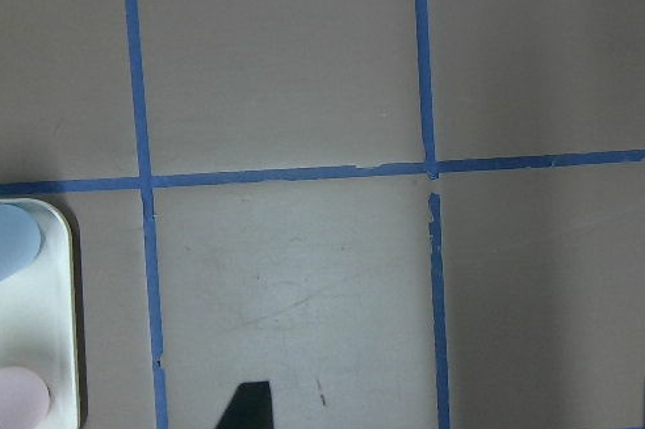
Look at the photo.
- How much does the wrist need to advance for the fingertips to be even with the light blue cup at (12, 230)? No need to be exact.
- 31 cm
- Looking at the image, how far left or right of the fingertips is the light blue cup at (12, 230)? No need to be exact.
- 32 cm to the left
